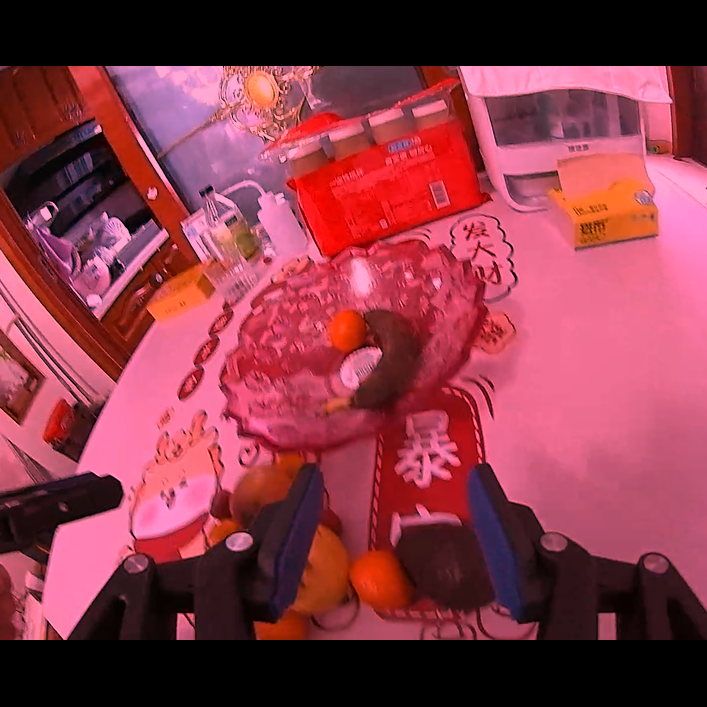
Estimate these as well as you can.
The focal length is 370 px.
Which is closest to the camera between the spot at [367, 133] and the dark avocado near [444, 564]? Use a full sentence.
The nearer to the camera, of the spot at [367, 133] and the dark avocado near [444, 564], is the dark avocado near [444, 564].
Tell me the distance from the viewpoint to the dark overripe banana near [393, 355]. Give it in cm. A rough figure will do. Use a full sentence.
The camera sees the dark overripe banana near [393, 355] at a depth of 34 centimeters.
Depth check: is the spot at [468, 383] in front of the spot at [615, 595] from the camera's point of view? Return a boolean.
false
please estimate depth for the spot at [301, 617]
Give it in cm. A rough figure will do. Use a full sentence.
The image puts the spot at [301, 617] at a depth of 22 centimeters.
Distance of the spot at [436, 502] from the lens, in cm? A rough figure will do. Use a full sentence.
In camera coordinates, the spot at [436, 502] has a depth of 26 centimeters.
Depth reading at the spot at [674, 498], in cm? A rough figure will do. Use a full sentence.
The camera is separated from the spot at [674, 498] by 17 centimeters.
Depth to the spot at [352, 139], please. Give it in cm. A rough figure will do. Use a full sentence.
Along the camera's viewing axis, the spot at [352, 139] is 48 centimeters out.
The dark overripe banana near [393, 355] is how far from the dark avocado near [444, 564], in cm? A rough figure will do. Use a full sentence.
The 3D distance between the dark avocado near [444, 564] and the dark overripe banana near [393, 355] comes to 20 centimeters.
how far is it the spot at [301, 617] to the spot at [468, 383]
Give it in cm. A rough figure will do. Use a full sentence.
Measured in 3D, the distance from the spot at [301, 617] to the spot at [468, 383] is 25 centimeters.
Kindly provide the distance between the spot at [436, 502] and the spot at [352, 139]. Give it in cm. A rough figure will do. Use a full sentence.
Measured point to point, the spot at [436, 502] and the spot at [352, 139] are 50 centimeters apart.
